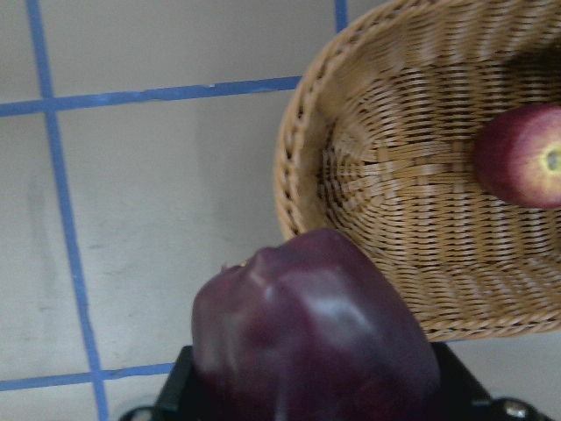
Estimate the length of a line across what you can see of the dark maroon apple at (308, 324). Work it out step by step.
Actual size ~ 7.1 cm
Opposite edges: (192, 324), (418, 324)
Apparent size = 418 - 192 = 226 px
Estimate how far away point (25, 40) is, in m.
0.311
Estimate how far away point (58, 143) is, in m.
0.326
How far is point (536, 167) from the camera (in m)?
0.277
